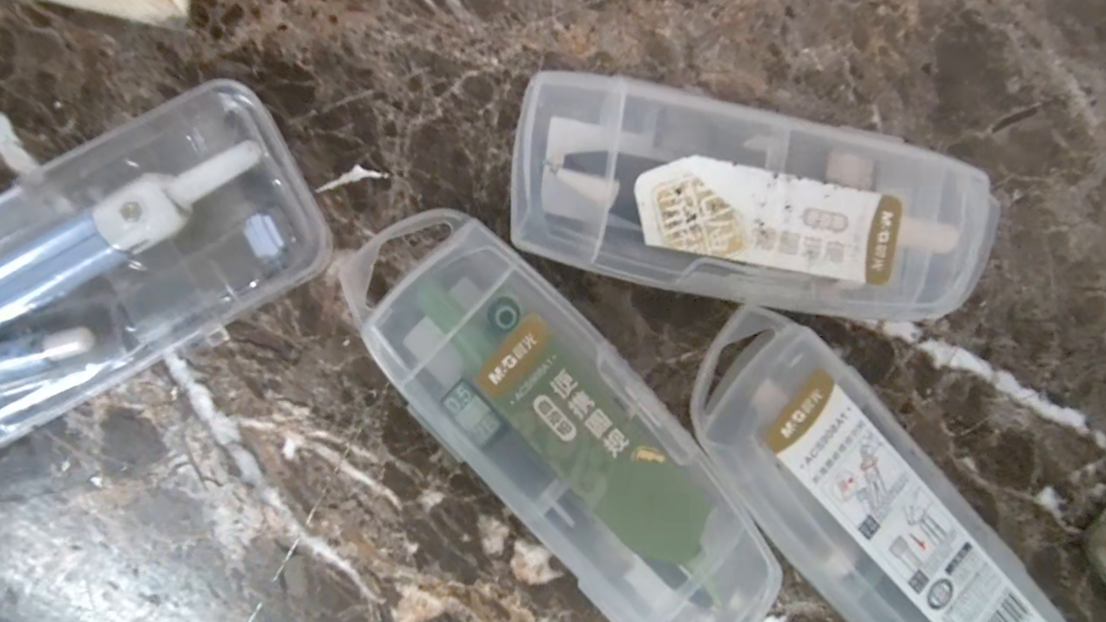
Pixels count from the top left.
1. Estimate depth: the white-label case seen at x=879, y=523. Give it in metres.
About 0.158 metres.
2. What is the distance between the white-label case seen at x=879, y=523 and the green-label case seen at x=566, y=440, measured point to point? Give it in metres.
approx 0.090 metres
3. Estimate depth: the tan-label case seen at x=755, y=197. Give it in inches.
The tan-label case seen at x=755, y=197 sits about 5.8 inches away.
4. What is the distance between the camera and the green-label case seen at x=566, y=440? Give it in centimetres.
14.4 centimetres or so.
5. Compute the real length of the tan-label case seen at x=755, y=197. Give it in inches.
Looks like 5.2 inches.
